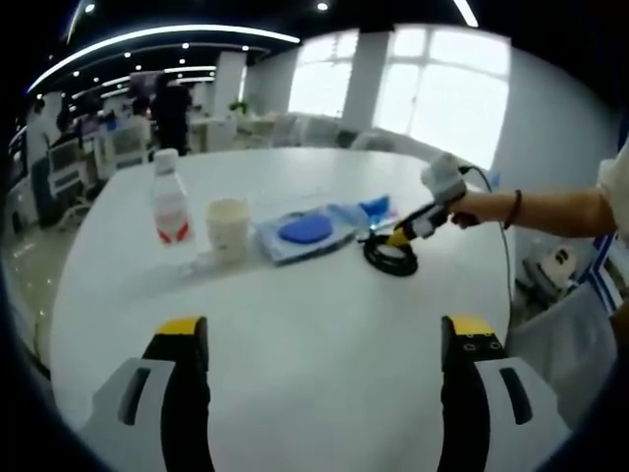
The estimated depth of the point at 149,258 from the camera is 258 millimeters.
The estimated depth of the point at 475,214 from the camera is 286 millimeters.
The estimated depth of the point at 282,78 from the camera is 3845 millimeters.
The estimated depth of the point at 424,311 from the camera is 277 millimeters.
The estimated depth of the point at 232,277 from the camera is 275 millimeters.
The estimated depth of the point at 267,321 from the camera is 230 millimeters.
